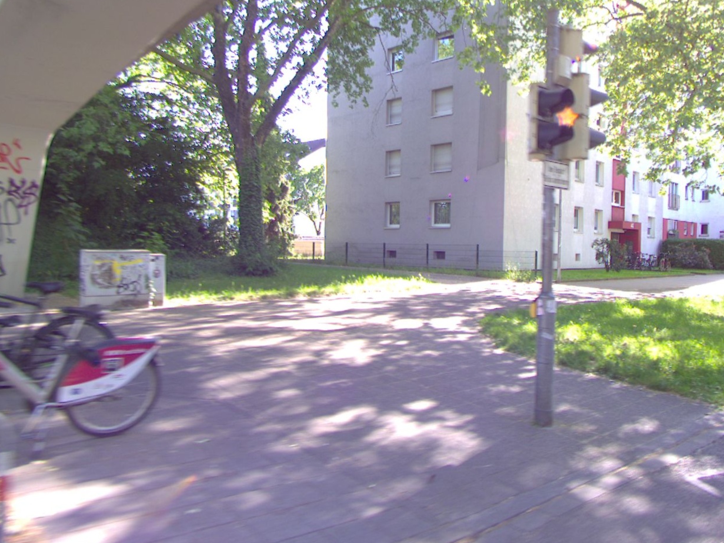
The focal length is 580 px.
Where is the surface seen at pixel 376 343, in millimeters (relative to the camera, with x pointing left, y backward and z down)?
(-196, -8010, 951)

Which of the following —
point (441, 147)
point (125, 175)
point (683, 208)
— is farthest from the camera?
point (683, 208)

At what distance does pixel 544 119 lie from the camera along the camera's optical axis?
15.7ft

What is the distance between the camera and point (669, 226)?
139ft

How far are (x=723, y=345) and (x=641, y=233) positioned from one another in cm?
3029

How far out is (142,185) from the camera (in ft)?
69.1

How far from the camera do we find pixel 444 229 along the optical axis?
29.2 metres

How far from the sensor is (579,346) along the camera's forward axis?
7.70 meters

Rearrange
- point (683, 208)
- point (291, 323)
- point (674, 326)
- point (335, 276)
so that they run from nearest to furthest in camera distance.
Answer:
point (291, 323) < point (674, 326) < point (335, 276) < point (683, 208)

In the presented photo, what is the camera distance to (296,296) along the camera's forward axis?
44.4 feet

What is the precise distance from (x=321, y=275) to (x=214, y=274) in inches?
130

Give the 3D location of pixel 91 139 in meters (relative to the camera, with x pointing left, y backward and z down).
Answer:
(8.99, -19.69, -4.25)

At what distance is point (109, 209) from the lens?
764 inches

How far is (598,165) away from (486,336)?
91.5ft

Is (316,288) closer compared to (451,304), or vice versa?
(451,304)

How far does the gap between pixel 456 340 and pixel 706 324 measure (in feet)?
16.3

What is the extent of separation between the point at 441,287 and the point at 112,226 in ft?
37.4

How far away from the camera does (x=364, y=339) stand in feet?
27.0

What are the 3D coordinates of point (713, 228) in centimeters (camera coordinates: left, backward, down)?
(-2889, -4674, -337)

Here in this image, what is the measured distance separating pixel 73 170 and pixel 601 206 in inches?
1075

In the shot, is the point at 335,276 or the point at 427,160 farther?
the point at 427,160

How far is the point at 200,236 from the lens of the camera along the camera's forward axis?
26.0 metres

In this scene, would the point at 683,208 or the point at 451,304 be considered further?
the point at 683,208
